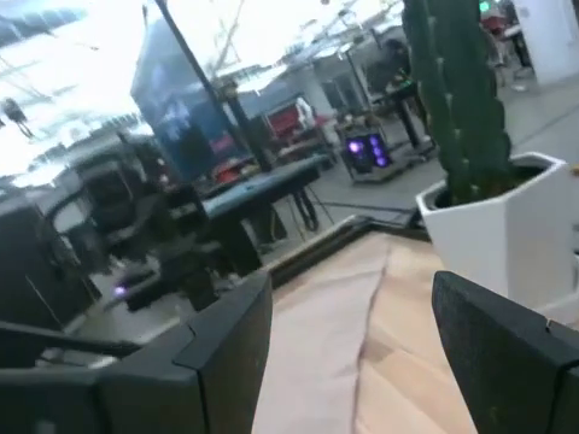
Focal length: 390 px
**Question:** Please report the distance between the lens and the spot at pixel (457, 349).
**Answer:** 89 millimetres

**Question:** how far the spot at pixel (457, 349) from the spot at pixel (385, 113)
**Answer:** 5056 millimetres

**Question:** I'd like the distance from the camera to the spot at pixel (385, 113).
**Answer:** 4831 millimetres

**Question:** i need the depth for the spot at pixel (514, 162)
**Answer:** 373 millimetres

